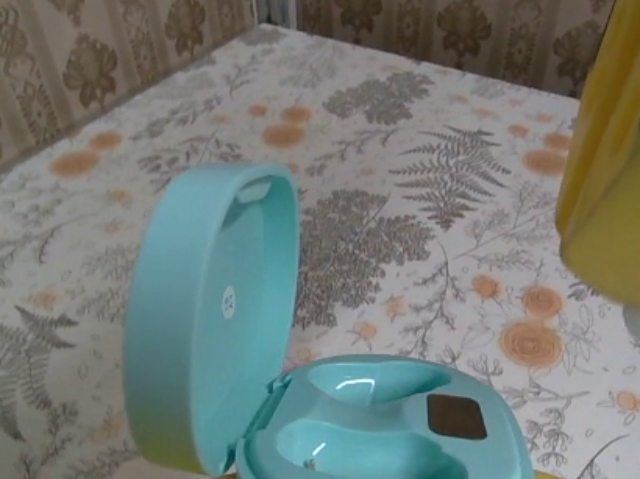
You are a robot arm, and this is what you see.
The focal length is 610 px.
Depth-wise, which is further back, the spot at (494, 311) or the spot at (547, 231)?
Ranking the spot at (494, 311) and the spot at (547, 231) by depth, the farther comes out as the spot at (547, 231).
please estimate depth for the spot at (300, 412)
In this image, the depth of the spot at (300, 412) is roughly 3.5 in.
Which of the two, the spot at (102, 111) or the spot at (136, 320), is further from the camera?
Between the spot at (102, 111) and the spot at (136, 320), the more distant from the lens is the spot at (102, 111).
